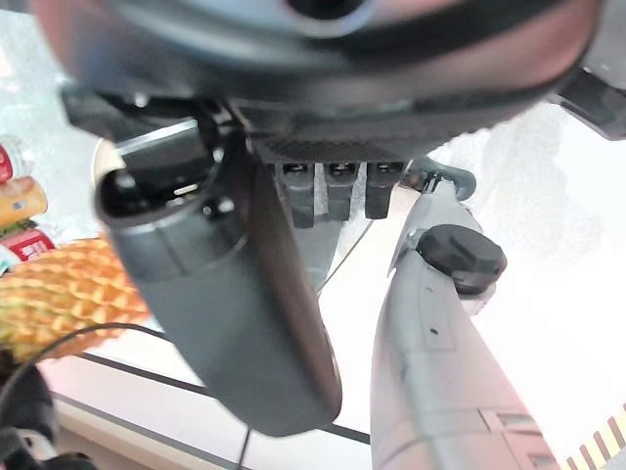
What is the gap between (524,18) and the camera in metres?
0.04

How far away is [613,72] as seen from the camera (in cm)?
17.7

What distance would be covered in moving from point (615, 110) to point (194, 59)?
274mm

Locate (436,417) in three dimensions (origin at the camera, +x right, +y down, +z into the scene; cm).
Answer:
(6.6, 9.0, 15.4)

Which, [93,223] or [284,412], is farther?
[93,223]

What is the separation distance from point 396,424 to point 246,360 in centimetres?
14.1

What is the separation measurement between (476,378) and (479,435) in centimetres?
3.7

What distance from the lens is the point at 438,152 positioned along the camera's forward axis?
612mm

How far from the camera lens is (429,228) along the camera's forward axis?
0.33 m

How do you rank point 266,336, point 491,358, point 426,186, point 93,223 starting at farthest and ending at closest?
point 426,186
point 93,223
point 491,358
point 266,336

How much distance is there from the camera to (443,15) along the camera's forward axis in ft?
0.12

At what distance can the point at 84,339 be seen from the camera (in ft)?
0.79

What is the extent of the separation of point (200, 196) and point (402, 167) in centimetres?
10.2

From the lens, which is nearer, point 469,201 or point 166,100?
point 166,100

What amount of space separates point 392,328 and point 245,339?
18.3 centimetres

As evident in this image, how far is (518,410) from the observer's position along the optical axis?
159 mm

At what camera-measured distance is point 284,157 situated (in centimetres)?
8.0

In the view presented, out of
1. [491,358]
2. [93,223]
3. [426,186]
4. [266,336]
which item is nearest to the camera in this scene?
[266,336]

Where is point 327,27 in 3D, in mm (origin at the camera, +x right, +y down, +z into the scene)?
(2, -28, 38)

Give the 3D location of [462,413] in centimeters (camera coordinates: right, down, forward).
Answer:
(7.9, 8.8, 15.3)

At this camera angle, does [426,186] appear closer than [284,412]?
No

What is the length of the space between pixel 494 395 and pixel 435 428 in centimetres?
4.3

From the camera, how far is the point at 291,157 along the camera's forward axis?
81mm
